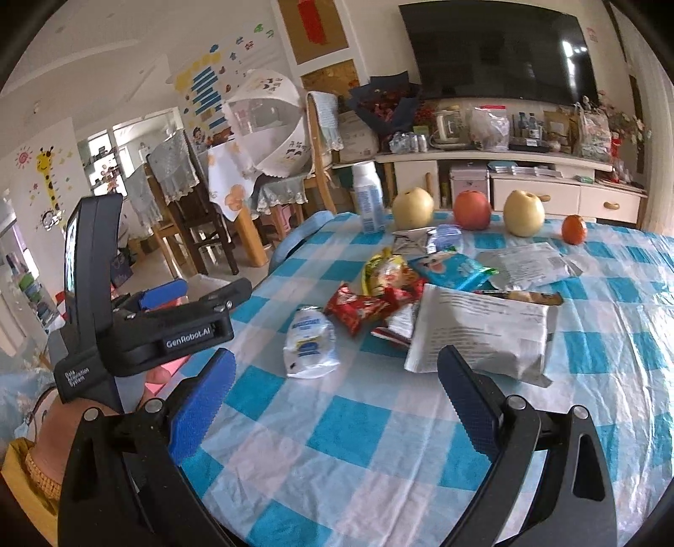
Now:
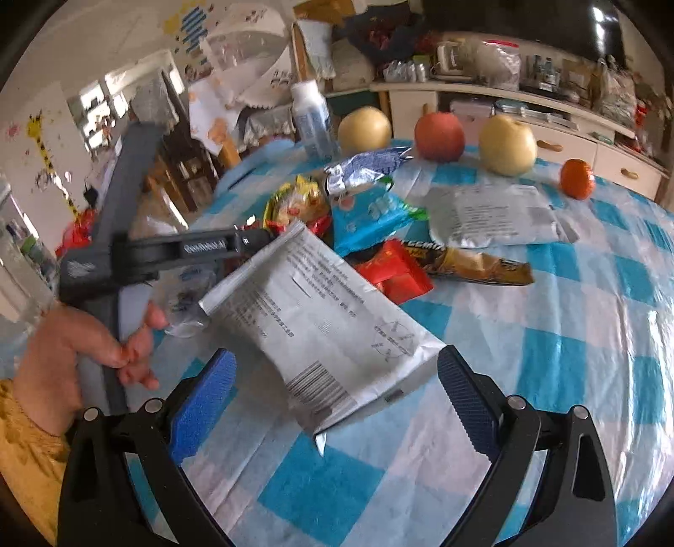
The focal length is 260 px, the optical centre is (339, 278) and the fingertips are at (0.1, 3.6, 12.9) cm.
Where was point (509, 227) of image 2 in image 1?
[540, 273]
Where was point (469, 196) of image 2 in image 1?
[510, 256]
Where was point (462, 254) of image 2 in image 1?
[520, 294]
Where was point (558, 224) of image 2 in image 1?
[568, 265]
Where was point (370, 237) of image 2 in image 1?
[466, 288]
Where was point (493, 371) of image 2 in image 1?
[553, 358]
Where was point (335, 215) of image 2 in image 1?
[431, 277]
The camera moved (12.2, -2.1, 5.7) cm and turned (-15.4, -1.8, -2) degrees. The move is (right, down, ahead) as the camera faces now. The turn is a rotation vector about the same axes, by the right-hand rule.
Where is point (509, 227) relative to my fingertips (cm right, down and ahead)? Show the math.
Same point in image 1: (540, 273)
Lens distortion: too large to triangulate
Depth by eye ≈ 18.4 cm
Right of the camera ≈ 14.5 cm
Down from the camera ≈ -4.3 cm
Offset = (right, down, depth) − fingertips = (14.5, -4.3, 18.4) − (0.1, 3.6, 12.9) = (14.4, -7.9, 5.5) cm
Would closing now pinch that exact spot? no
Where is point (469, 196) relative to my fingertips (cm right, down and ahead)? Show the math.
Same point in image 1: (510, 256)
Lens distortion: too large to triangulate
Depth by eye ≈ 22.0 cm
Right of the camera ≈ 12.6 cm
Down from the camera ≈ -8.0 cm
Offset = (right, down, depth) − fingertips = (12.6, -8.0, 22.0) − (0.1, 3.6, 12.9) = (12.5, -11.6, 9.1) cm
Would closing now pinch that exact spot? no
